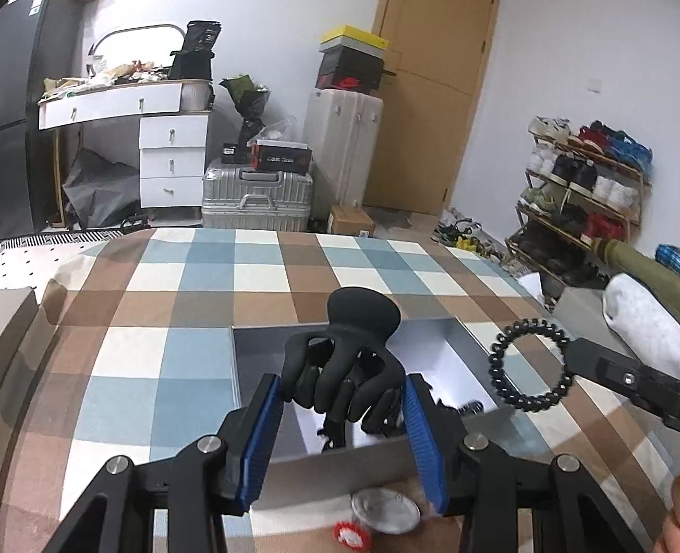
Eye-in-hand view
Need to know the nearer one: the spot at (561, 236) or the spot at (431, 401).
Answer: the spot at (431, 401)
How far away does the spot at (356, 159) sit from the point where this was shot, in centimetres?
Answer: 150.9 centimeters
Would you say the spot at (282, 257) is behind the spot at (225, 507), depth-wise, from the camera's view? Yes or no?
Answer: yes
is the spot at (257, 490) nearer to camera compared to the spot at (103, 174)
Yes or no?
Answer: yes
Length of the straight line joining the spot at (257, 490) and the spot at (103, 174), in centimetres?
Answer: 191.7 centimeters
